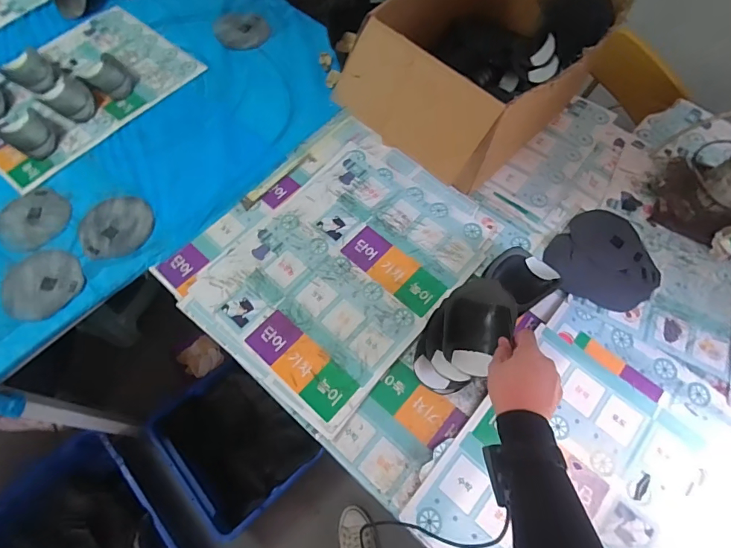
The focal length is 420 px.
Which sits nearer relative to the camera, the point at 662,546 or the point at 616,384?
the point at 662,546

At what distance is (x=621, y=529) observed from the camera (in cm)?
68.3

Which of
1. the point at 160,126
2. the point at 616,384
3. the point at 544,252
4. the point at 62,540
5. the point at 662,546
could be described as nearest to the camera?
the point at 662,546

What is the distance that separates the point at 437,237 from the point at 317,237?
0.838ft

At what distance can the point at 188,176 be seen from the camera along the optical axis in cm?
96.3

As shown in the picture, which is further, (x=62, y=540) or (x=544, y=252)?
(x=62, y=540)

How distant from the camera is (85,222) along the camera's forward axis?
35.14 inches

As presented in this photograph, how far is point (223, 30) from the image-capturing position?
1200 millimetres

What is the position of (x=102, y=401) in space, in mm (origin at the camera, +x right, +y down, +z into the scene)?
(-853, 414, 1328)

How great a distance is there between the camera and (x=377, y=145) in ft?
3.325

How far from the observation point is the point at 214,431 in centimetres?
131.4

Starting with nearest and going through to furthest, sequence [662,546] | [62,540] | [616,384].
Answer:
1. [662,546]
2. [616,384]
3. [62,540]

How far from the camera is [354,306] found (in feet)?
2.694

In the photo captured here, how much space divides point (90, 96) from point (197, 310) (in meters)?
0.703

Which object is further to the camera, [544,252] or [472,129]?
[544,252]

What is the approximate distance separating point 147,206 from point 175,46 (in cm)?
56.3

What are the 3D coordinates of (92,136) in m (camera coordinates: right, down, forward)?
(-0.679, -0.341, 1.017)

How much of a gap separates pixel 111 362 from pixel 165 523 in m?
0.560

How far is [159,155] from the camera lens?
989 mm

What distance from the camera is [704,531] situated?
2.282ft

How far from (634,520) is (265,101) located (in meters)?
1.158

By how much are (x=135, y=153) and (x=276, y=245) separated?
1.462ft

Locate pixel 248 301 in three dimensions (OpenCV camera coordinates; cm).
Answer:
(-23.1, 5.5, 81.7)
